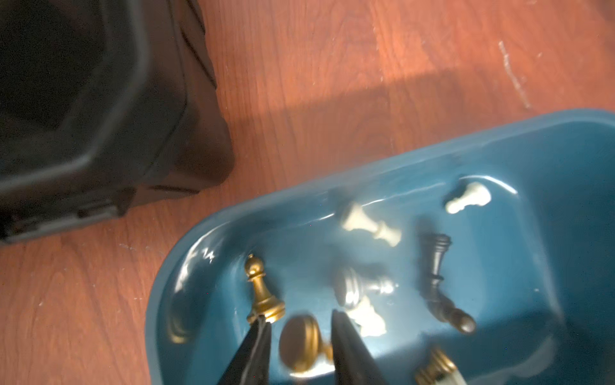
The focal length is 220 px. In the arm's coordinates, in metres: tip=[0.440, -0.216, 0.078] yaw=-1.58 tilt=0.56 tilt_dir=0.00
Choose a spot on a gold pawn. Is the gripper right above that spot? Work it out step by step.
Gold pawn: at (262, 289)
Spot straight below the gripper: (304, 277)
Gap right in the image ≈ -0.027 m
Gap up in the image ≈ -0.004 m
Image right, in the arm's axes = (cos(yaw), sin(yaw)) = (cos(-1.58), sin(-1.58)) = (-0.009, -1.000)
Image up, in the arm's axes = (-sin(yaw), cos(yaw)) = (1.000, -0.009)
Move = gap right * image right + gap up * image up = -0.027 * (-0.009, -1.000) + (-0.004) * (1.000, -0.009) = (-0.004, 0.027) m
New position = tip + move = (0.440, -0.216) + (-0.004, 0.027) = (0.436, -0.189) m
Length of the move = sqrt((-0.004)^2 + 0.027^2) = 0.027 m
Lined up (within 0.02 m)? 0.027 >= 0.02, so no
